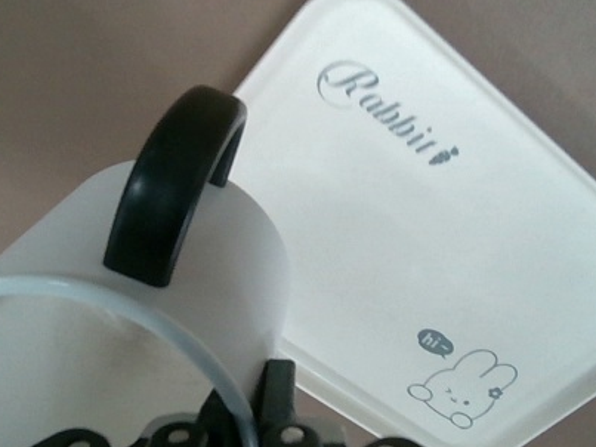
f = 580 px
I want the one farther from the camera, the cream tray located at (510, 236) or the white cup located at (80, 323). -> The cream tray.
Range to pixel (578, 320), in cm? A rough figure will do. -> 36 cm.
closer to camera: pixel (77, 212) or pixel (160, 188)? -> Pixel (160, 188).
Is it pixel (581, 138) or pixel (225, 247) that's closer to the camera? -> Pixel (225, 247).
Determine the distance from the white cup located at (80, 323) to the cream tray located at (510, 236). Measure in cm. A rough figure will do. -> 25 cm.
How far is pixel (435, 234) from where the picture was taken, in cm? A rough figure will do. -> 34 cm.
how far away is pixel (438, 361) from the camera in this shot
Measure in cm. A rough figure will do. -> 38 cm.
